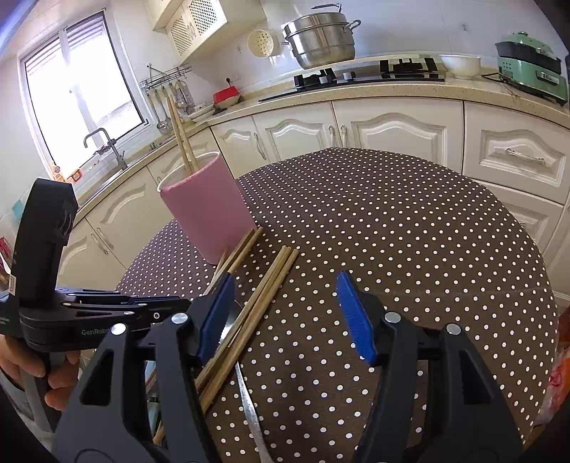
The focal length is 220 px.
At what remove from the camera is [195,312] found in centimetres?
8.0

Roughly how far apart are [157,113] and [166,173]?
2.709ft

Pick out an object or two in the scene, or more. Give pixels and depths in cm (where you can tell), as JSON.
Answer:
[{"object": "steel pot", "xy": [321, 39], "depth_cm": 69.2}, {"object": "green cooker", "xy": [531, 68]}, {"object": "hob", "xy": [371, 75]}]

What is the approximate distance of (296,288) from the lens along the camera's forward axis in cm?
22.3

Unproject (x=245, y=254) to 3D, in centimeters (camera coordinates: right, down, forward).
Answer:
(-5.3, 4.5, 27.8)

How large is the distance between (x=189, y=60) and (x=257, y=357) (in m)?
2.11

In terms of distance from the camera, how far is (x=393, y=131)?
1.920ft

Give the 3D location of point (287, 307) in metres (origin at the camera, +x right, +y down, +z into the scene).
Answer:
(0.001, 0.087, 0.208)

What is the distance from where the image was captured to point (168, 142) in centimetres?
109.6

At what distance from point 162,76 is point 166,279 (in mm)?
1912

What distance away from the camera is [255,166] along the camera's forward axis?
47.85 inches

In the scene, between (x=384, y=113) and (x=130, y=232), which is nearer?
(x=384, y=113)

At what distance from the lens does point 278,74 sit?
1363mm

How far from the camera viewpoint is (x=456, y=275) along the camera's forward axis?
0.17 metres

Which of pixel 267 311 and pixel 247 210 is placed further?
pixel 247 210

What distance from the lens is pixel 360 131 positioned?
0.66 m

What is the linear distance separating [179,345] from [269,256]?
212mm

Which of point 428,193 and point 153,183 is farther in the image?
point 153,183
